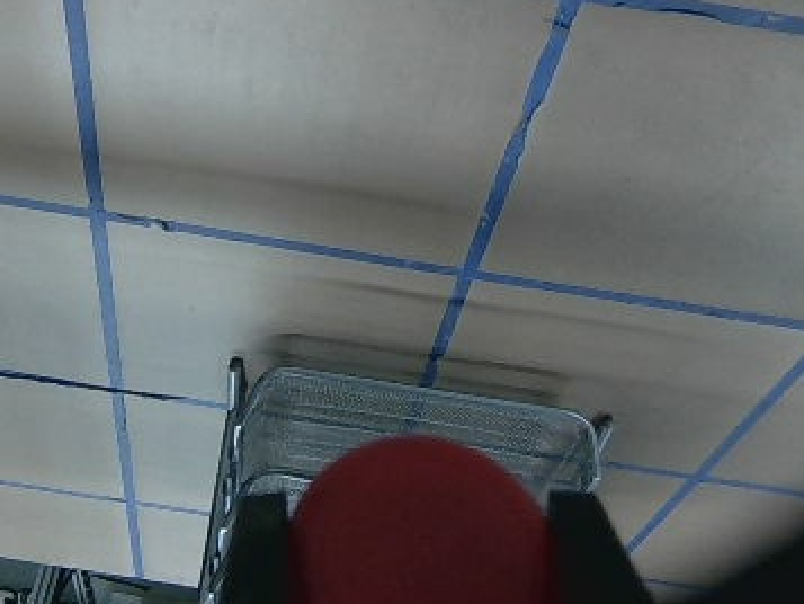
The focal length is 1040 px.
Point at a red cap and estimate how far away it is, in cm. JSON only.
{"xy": [422, 551], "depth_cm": 13.4}
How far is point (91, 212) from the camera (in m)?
0.66
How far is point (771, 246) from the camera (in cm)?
61.2
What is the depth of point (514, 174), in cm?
58.9
